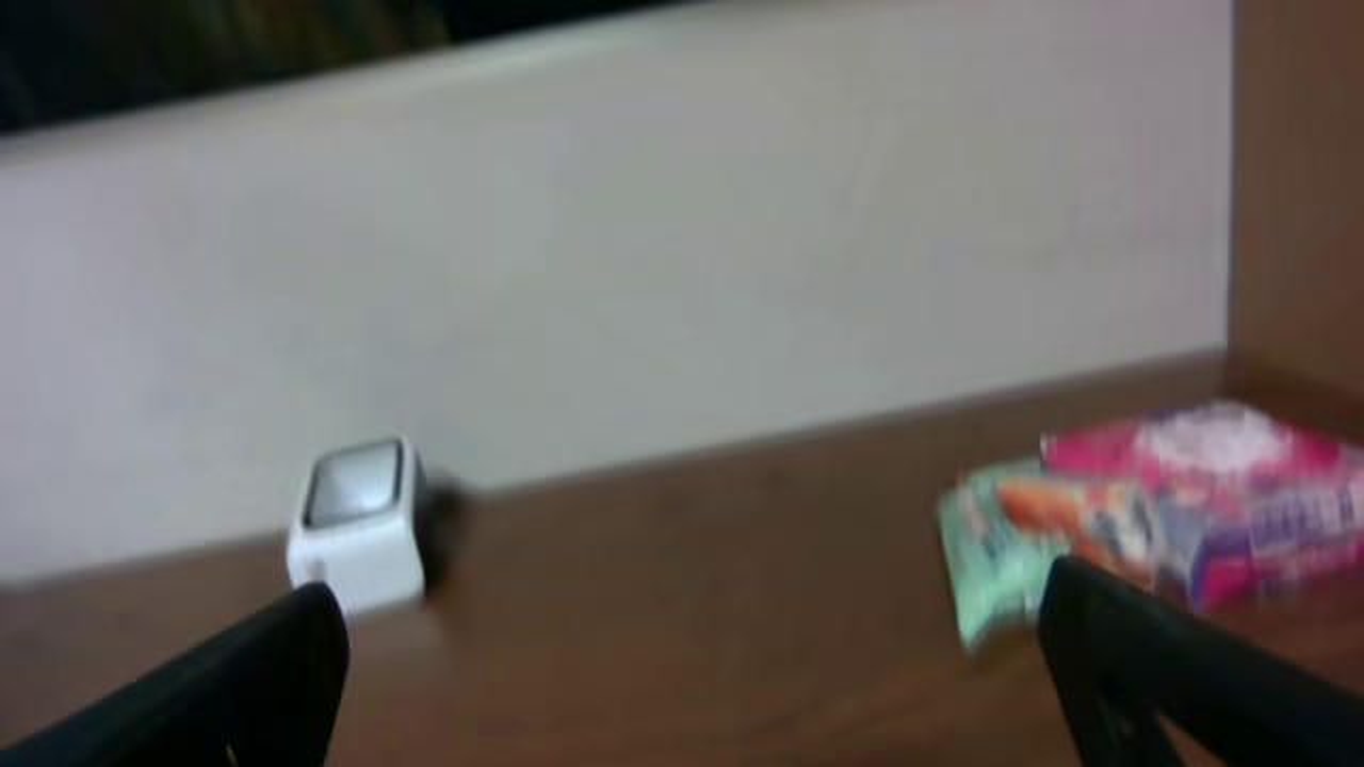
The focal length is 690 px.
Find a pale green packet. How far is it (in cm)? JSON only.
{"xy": [1002, 557], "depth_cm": 37.8}
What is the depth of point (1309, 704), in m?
0.059
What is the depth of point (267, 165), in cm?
52.7
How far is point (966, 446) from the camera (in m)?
0.570
